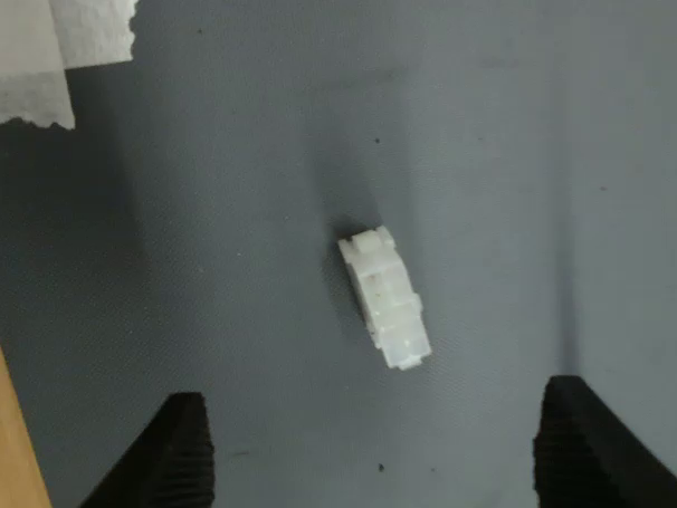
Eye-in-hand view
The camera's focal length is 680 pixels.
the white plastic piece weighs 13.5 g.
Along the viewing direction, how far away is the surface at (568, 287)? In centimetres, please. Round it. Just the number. 17
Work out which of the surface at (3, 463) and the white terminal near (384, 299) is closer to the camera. white terminal near (384, 299)
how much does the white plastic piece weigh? 13.5 g
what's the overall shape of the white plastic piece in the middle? roughly rectangular with notched edges
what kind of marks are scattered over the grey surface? small dark specks
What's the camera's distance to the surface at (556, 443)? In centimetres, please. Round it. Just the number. 14
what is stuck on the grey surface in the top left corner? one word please tape
